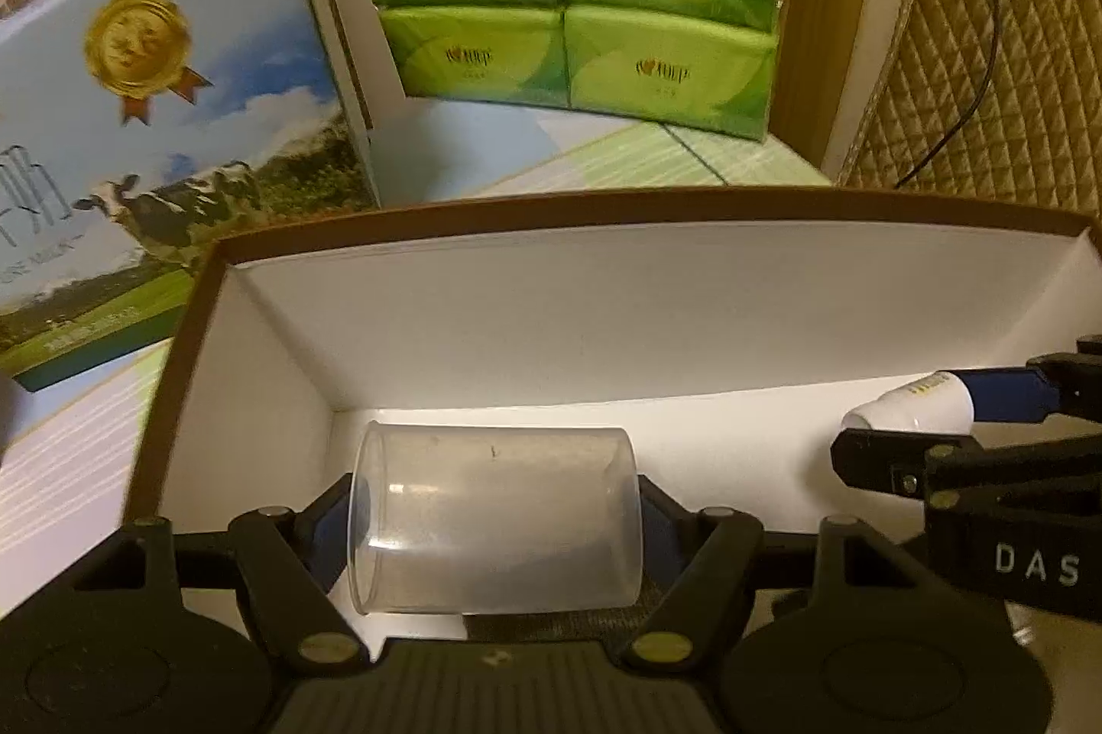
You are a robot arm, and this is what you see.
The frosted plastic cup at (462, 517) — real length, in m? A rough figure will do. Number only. 0.07
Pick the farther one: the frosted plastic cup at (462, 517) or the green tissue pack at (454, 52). green tissue pack
